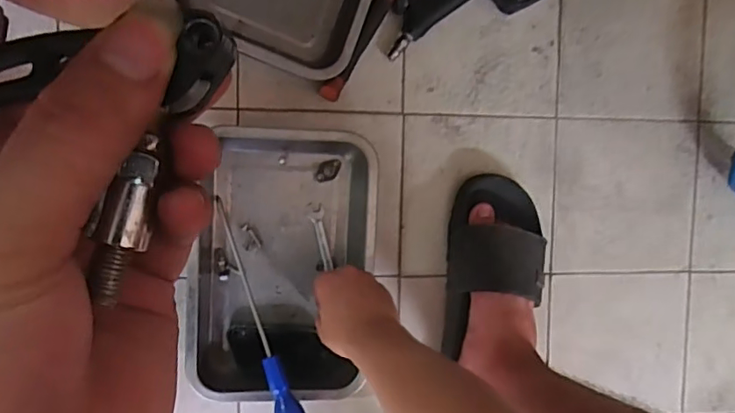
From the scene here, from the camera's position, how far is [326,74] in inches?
24.00

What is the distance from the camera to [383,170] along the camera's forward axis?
685 millimetres

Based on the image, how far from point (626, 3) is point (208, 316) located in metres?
0.66

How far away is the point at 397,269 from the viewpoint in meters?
0.70

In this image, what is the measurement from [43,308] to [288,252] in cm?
56.2

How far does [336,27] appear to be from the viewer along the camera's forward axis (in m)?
0.65

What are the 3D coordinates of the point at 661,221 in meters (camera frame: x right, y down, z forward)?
(0.391, 0.020, 0.774)

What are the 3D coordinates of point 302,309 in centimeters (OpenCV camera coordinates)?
(-8.1, 12.6, 66.9)

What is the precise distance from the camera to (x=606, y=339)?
77.5 cm

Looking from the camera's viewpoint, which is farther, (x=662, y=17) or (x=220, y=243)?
(x=662, y=17)

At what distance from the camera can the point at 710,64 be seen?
30.53 inches

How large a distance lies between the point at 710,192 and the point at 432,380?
587 millimetres

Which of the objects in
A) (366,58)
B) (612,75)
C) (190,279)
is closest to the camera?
(190,279)

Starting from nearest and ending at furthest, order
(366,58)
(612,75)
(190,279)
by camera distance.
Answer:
(190,279)
(366,58)
(612,75)

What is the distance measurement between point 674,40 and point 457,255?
0.41m

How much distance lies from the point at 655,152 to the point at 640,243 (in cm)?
12.2

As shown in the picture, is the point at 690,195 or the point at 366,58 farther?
the point at 690,195

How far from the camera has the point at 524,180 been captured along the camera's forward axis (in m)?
0.72

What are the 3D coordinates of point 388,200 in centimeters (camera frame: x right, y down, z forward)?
(2.5, -0.8, 69.2)

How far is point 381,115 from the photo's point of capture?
68.2 centimetres

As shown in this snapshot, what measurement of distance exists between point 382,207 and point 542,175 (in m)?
0.21

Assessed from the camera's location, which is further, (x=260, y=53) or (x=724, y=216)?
(x=724, y=216)

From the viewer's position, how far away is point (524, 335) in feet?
2.06
